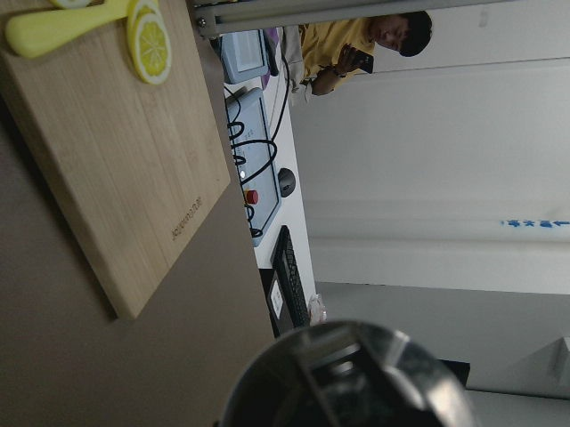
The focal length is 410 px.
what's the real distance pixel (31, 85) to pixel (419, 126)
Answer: 232.7 centimetres
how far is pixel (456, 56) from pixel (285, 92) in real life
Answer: 138.3 centimetres
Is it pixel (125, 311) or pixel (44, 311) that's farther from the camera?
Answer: Pixel (125, 311)
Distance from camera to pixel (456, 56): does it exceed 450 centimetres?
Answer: No
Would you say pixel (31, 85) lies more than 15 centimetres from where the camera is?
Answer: Yes
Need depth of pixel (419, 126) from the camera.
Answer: 234.8 centimetres
